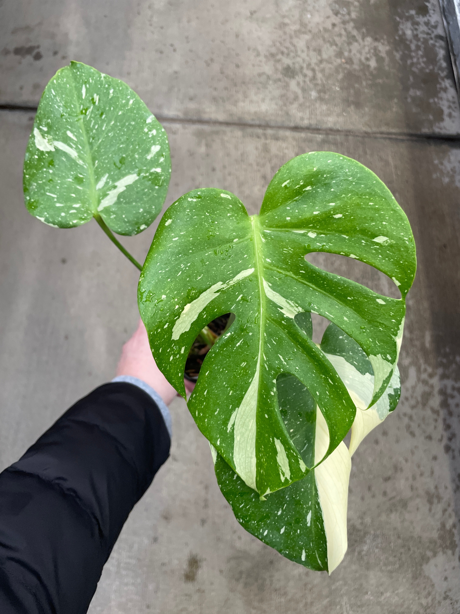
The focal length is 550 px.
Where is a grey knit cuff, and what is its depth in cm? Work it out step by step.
Position in the image: (153, 396)
Endpoints: (127, 375), (171, 438)
Apparent size = sqrt((171 - 127)**2 + (438 - 375)**2) = 77 px
Physical size ~ 8.1 cm
Distance = focal length * physical size / apparent size = 550 * 8.1 / 77 = 57.9 cm
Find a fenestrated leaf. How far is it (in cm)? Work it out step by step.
Position in the image: (270, 302)
Endpoints: (216, 449), (334, 155)
Apparent size = sqrt((334 - 216)**2 + (449 - 155)**2) = 317 px
Physical size ~ 21.3 cm
Distance = focal length * physical size / apparent size = 550 * 21.3 / 317 = 37.0 cm
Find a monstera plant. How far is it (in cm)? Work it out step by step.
Position in the image: (259, 294)
Endpoints: (83, 66), (344, 552)
Apparent size = sqrt((344 - 83)**2 + (552 - 66)**2) = 552 px
Physical size ~ 37.9 cm
Distance = focal length * physical size / apparent size = 550 * 37.9 / 552 = 37.8 cm
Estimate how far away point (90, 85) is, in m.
0.42
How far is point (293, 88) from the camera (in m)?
0.83
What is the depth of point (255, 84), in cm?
82.6
